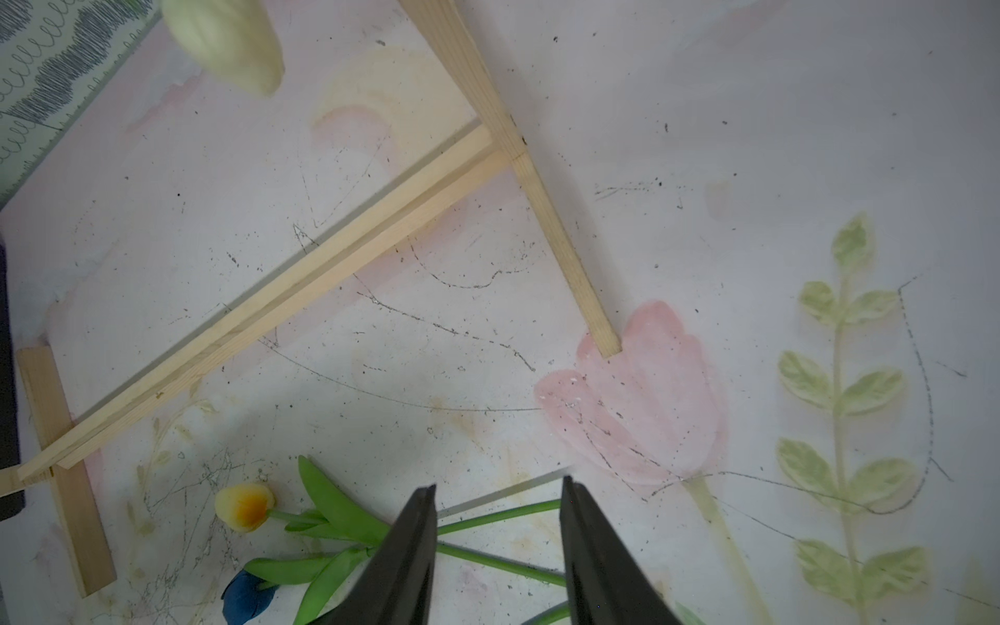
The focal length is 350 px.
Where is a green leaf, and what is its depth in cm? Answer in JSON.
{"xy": [803, 376], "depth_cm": 18.8}
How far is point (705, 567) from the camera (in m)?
0.20
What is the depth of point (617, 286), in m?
0.22
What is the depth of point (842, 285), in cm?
18.3
